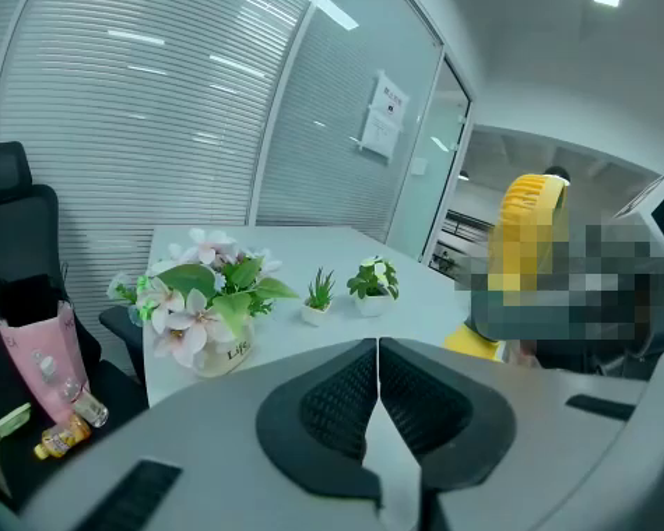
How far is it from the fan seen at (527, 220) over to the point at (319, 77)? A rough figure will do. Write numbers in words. One hundred seven centimetres.
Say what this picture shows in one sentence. A black gripper points toward a light-coloured table holding a flower arrangement and small potted plants in an office.
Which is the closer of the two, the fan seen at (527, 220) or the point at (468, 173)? The fan seen at (527, 220).
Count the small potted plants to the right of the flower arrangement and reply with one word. Two
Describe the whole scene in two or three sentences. A pale table in an office holds a pot of pink and white flowers and small green plants in white pots, with a black gripper in the foreground. On the left, a black office chair holds a pink bag and bottles, and a ribbed yellow object stands on the right. Behind the table are glass partitions with blinds and paper notices.
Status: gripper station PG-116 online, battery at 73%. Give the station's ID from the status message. PG-116
